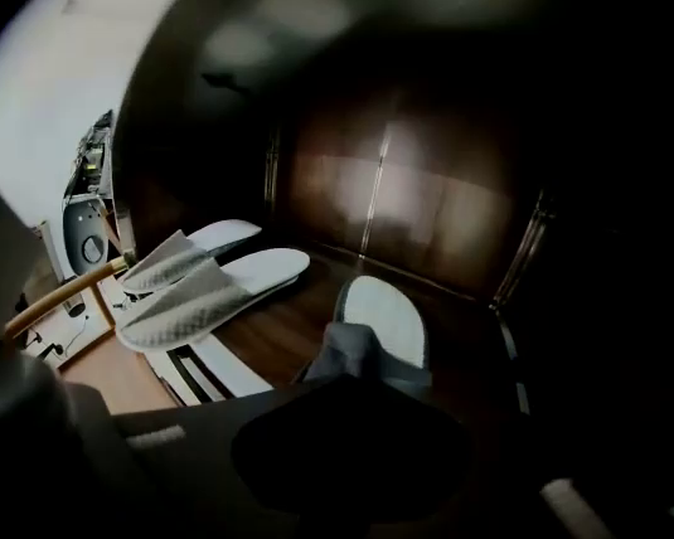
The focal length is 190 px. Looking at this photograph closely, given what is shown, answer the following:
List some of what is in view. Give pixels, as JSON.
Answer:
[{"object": "white slipper", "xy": [381, 316]}]

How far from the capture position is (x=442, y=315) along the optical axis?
0.919 ft

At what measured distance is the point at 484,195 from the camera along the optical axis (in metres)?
0.31

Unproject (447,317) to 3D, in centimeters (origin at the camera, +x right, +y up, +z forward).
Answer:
(18.3, -8.0, 27.6)

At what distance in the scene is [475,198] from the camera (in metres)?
0.32

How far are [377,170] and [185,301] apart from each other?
1.432 ft

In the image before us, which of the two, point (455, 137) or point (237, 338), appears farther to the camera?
point (455, 137)

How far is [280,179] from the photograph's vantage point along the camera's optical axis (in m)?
0.57

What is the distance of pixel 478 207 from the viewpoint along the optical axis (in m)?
0.33

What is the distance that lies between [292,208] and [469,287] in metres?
0.53

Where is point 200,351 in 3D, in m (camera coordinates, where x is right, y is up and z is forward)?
(-0.142, -0.082, 0.166)

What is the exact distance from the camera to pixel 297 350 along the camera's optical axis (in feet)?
0.59

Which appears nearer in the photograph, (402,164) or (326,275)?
(326,275)

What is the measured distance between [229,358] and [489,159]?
0.52 metres

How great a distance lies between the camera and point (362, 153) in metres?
0.42

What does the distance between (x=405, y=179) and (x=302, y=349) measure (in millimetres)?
395

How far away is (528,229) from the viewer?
0.904 ft
